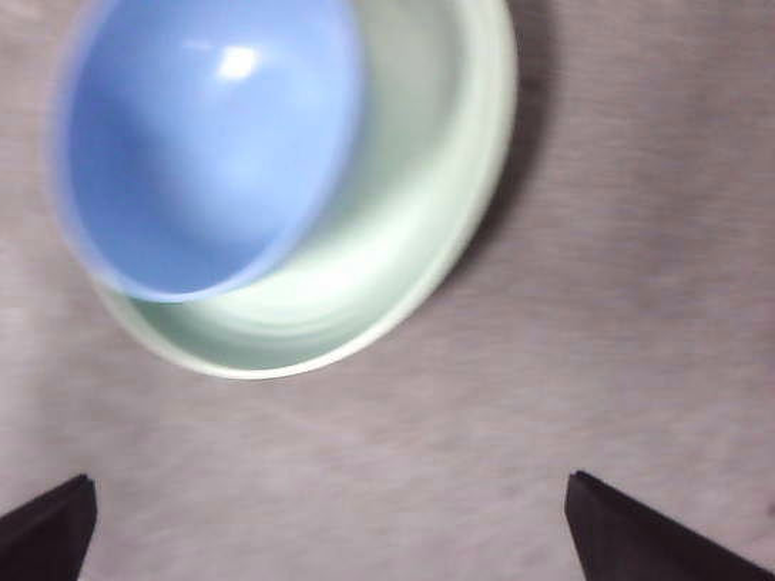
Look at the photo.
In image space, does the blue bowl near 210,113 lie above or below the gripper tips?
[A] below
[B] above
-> B
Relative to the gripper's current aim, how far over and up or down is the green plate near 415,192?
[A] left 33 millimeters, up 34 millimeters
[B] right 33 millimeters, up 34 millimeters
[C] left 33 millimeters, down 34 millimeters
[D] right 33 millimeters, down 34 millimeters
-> B
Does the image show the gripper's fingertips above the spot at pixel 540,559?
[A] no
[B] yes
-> B
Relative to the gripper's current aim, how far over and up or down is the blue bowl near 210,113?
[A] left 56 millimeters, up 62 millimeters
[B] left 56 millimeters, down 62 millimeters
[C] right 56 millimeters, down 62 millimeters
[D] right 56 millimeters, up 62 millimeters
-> A
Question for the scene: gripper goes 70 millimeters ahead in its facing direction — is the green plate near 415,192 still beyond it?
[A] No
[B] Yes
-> B
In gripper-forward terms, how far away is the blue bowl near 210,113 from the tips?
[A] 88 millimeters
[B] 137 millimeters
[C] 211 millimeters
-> C
